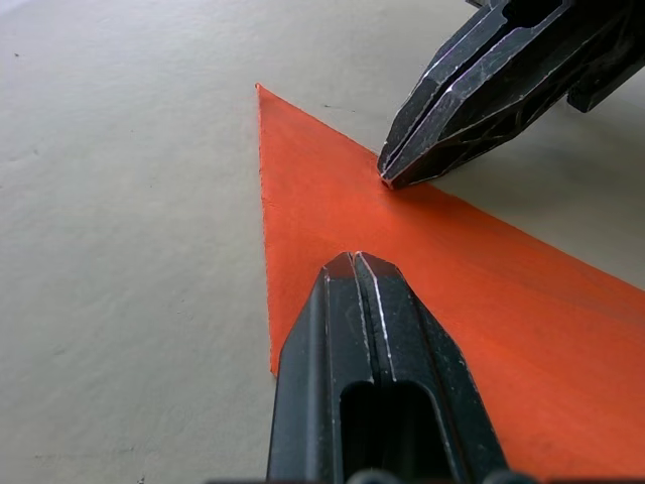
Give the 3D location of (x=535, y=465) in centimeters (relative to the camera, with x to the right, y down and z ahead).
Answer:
(4.2, 4.4, 7.7)

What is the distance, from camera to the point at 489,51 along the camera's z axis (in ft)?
0.337

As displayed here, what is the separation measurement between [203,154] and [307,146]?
0.109ft

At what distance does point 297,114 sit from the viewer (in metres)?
0.138

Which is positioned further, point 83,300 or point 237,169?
point 237,169

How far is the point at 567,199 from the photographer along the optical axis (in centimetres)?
12.7

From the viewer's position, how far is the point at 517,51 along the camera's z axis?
0.098 m

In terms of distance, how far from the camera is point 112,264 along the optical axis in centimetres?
10.1

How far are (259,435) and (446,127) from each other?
0.286ft

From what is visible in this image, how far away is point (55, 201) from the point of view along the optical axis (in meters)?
0.111

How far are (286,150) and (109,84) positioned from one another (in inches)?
2.89

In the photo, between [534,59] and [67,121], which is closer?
[534,59]

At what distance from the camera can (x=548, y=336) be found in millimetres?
98

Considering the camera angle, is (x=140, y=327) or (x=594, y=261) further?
(x=594, y=261)

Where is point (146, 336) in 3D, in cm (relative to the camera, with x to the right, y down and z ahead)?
(-4.1, 2.2, 9.1)

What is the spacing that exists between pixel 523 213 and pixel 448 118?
4.1 cm

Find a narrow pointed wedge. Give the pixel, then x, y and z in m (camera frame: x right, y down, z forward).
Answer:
(333,192), at (0.003, -0.015, 0.119)

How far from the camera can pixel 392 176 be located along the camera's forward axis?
0.116 metres
